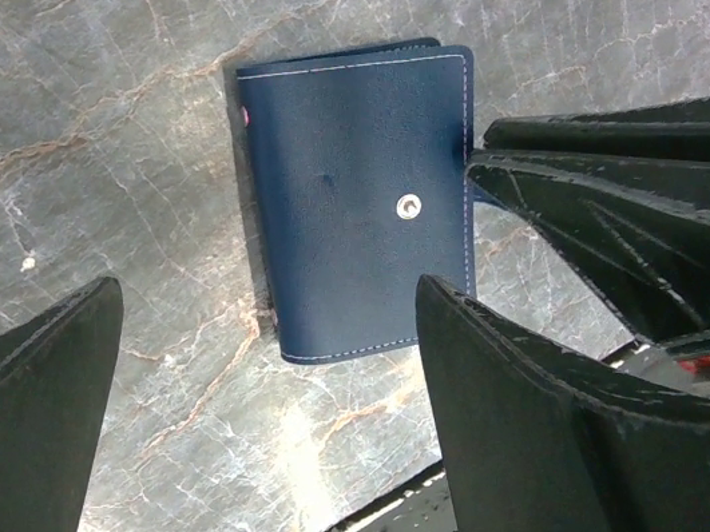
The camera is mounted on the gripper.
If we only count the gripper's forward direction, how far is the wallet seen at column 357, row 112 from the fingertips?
6.6 cm.
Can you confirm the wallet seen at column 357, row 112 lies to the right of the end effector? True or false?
true
